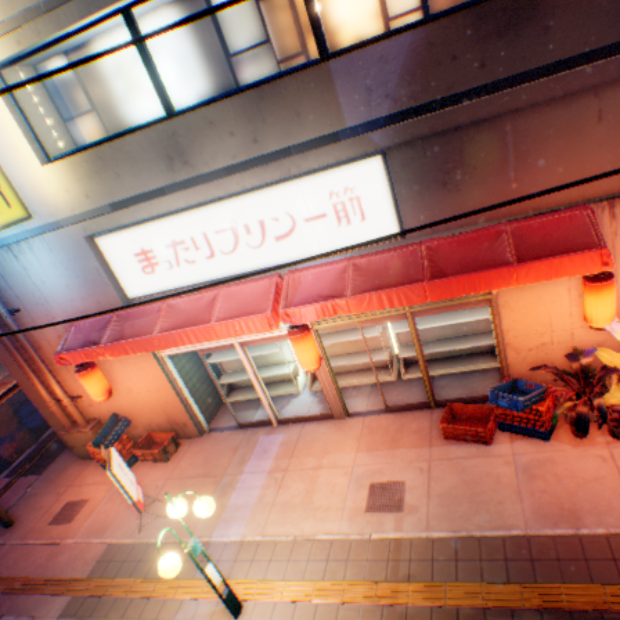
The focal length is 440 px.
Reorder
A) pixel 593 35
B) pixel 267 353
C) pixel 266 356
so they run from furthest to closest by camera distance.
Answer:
pixel 266 356, pixel 267 353, pixel 593 35

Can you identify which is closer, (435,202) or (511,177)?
(511,177)

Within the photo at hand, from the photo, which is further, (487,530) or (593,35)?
(487,530)

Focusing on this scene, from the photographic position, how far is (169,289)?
9663 millimetres

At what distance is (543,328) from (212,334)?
19.8 feet

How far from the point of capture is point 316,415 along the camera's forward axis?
33.8 feet

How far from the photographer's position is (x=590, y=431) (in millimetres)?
7331

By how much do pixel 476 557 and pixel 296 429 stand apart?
501 centimetres

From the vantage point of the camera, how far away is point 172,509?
621cm

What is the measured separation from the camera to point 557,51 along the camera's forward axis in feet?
19.0

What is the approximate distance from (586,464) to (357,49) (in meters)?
7.39

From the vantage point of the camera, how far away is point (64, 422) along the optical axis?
1182 centimetres

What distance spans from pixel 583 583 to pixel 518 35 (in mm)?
7258

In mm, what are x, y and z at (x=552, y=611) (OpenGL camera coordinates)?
(3073, -3802, -5184)

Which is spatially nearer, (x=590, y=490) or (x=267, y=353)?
(x=590, y=490)

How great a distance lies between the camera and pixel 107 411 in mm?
11772

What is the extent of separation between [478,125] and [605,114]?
1766 mm

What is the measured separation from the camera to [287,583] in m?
6.87

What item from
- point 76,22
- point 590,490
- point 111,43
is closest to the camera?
point 590,490

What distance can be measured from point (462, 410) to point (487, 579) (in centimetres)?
331

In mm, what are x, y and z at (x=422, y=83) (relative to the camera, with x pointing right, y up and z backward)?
(1652, 3247, -6416)

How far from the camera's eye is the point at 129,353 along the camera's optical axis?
361 inches

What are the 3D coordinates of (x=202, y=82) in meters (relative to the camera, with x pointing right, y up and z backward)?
(-1.86, 4.04, -8.28)
